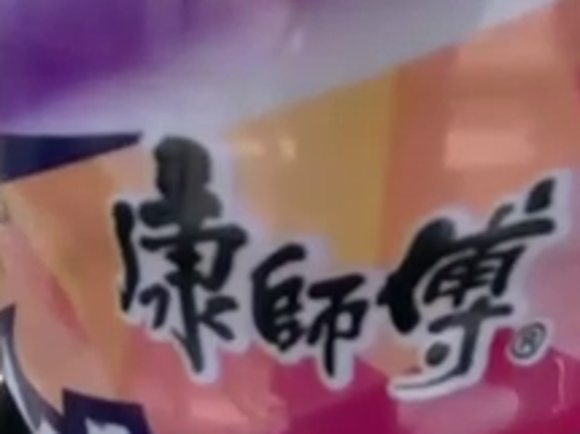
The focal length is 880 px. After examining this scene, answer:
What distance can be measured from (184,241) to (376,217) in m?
0.012

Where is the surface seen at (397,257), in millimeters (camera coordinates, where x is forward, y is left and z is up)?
(57, -7, -3)

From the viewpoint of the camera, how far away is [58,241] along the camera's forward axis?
0.199ft

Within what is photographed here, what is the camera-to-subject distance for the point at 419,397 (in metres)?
0.062

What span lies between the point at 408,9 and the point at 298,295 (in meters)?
0.019

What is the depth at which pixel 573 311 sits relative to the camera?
62mm

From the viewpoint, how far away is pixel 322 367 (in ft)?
0.198

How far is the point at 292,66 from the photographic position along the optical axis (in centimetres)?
5.2

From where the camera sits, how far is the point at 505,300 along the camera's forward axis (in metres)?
0.060

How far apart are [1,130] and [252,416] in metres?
0.026

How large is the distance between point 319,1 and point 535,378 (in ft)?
0.102

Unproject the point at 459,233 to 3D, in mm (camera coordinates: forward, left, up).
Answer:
(57, -11, -1)

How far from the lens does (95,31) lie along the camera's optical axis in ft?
0.173

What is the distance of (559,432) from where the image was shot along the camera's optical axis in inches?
2.59

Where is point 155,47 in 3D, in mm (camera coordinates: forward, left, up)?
(52, 8, 10)

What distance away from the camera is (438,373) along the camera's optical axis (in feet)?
0.201
